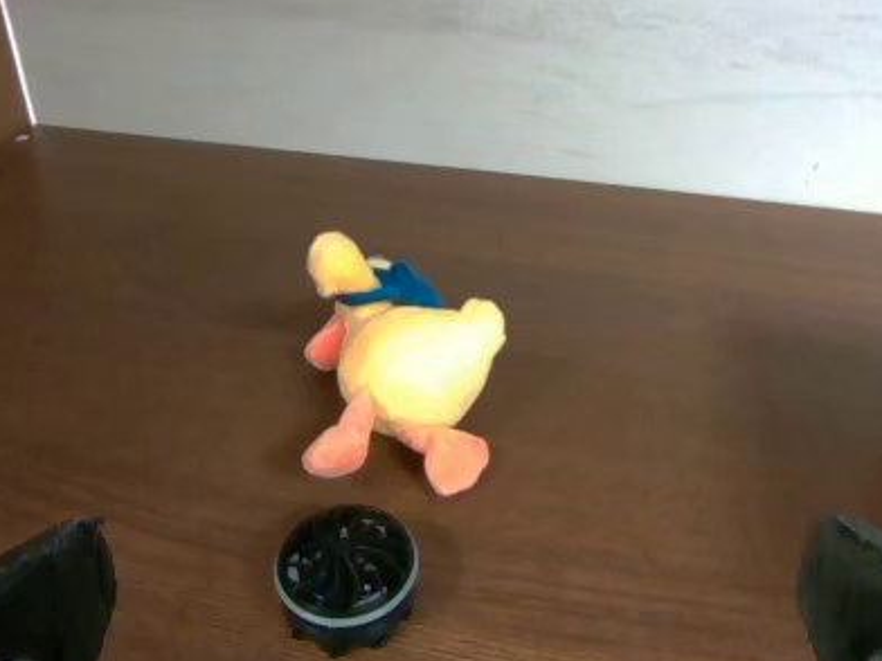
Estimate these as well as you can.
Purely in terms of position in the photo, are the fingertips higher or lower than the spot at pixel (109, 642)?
Higher.

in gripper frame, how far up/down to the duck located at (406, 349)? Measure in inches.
Down by 3.5 inches.

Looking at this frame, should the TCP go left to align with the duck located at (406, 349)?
Yes.

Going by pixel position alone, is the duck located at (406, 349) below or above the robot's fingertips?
Above.

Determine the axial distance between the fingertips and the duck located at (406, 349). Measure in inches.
Approx. 8.2 inches.

